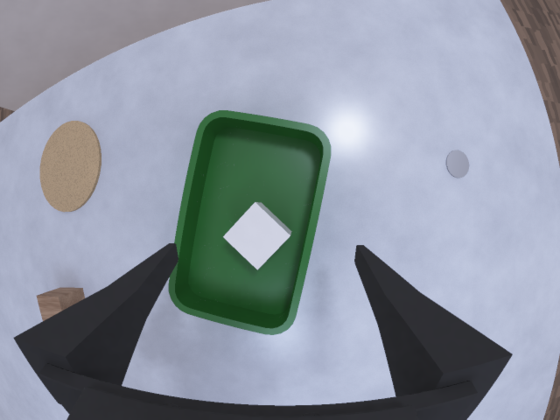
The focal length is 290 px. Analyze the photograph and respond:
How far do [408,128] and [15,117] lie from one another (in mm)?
473

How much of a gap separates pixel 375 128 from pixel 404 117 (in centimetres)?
3.0

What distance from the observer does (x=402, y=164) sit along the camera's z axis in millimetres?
231

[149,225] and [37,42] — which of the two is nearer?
[149,225]

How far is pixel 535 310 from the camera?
222mm

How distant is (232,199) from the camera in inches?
9.36

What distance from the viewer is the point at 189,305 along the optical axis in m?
0.215

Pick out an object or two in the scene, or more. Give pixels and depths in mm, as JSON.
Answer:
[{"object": "coin", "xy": [457, 164], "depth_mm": 225}, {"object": "tray", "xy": [222, 193], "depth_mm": 238}, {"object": "coaster", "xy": [70, 166], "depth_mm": 248}, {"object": "cube", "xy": [257, 234], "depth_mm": 202}]

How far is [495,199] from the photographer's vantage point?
0.738 feet

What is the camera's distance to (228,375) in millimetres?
244

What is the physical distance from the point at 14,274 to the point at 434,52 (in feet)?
1.836

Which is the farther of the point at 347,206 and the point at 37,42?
the point at 37,42

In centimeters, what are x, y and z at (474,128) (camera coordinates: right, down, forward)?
(18.6, -7.8, 22.5)

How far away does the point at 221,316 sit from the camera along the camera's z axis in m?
0.211

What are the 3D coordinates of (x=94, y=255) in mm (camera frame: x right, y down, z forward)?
(-190, 47, 251)

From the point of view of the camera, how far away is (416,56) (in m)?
0.228

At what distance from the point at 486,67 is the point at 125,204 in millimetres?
389

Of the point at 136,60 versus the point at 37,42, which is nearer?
the point at 136,60
